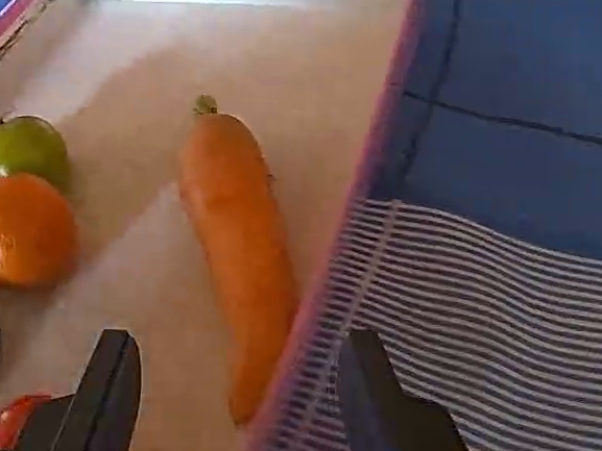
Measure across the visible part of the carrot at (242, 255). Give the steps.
True span ~ 2.3 cm
Endpoints: (208, 263), (286, 245)
Span in pixels = sqrt((286 - 208)**2 + (263 - 245)**2) = 80 px
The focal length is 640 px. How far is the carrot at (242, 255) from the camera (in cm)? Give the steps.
Distance = focal length * true span / span in pixels = 640 * 2.3 / 80 = 18.4 cm
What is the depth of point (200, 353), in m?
0.185
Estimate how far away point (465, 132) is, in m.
0.223
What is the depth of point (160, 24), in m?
0.300
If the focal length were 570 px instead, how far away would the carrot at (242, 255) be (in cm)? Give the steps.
Distance = focal length * true span / span in pixels = 570 * 2.3 / 80 = 16.4 cm
